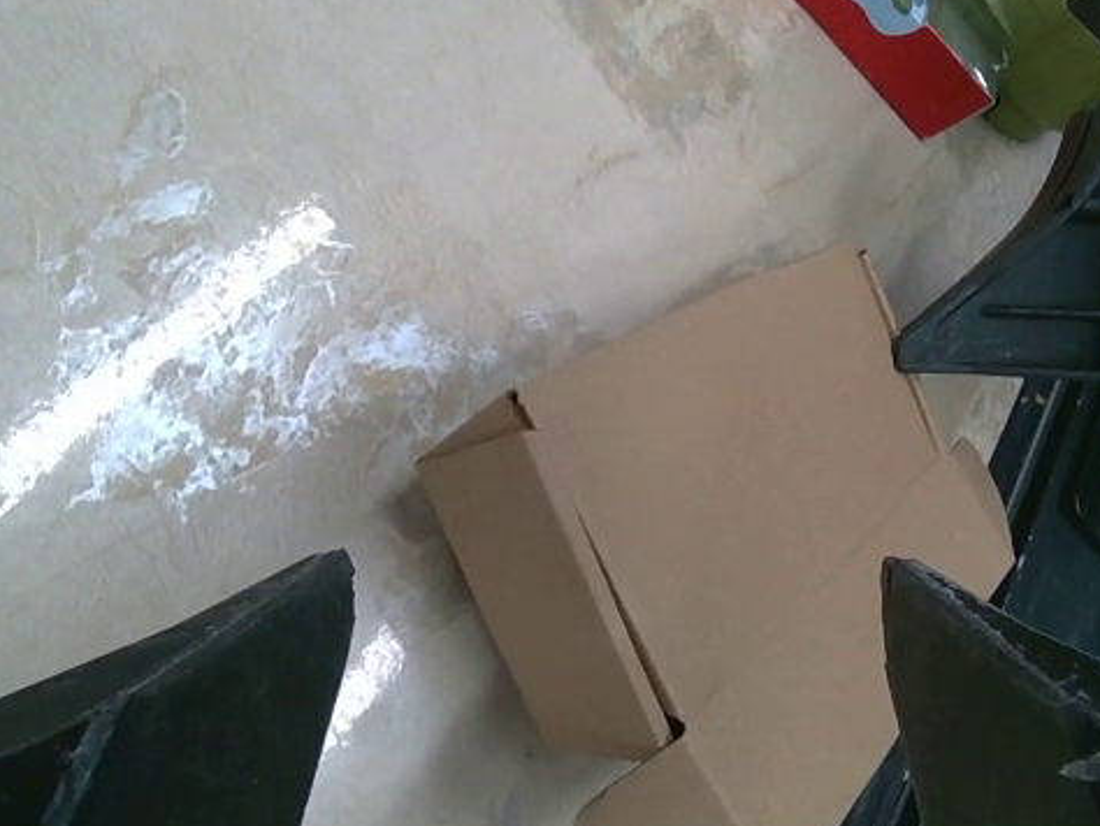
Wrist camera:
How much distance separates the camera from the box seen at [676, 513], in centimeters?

Approx. 24.0 centimeters.

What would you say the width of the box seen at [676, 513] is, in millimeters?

Approx. 140 millimeters.

